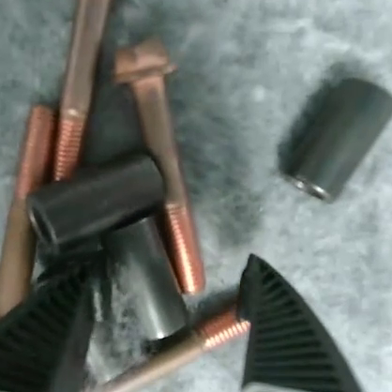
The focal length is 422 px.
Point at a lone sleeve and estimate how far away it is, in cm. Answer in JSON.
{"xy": [338, 137], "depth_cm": 11.6}
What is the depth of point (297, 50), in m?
0.12
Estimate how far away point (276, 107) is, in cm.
12.3
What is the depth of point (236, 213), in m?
0.13
